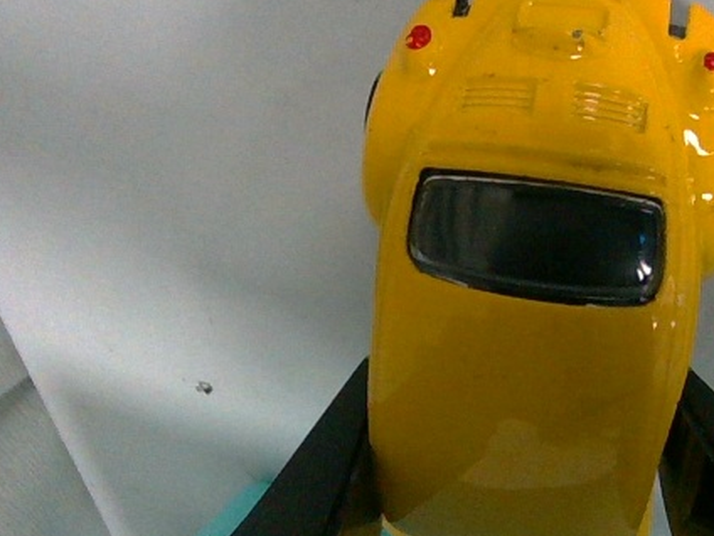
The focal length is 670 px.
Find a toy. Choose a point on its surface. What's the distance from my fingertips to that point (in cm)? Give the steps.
Where the fingertips would meet: pixel (504, 362), depth ≈ 10.2 cm
Toy: pixel (556, 142), depth ≈ 6.9 cm
Ahead = object depth - fingertip depth = 6.9 - 10.2 = -3.3 cm
Right of the fingertips ≈ 0.3 cm
Down from the fingertips ≈ -2.9 cm
Distance = sqrt(ahead^2 + right^2 + down^2) = sqrt((-3.3)^2 + 0.3^2 + (-2.9)^2) = 4.4 cm
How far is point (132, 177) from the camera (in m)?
0.160
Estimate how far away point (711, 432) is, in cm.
7.4
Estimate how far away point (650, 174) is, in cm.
6.9
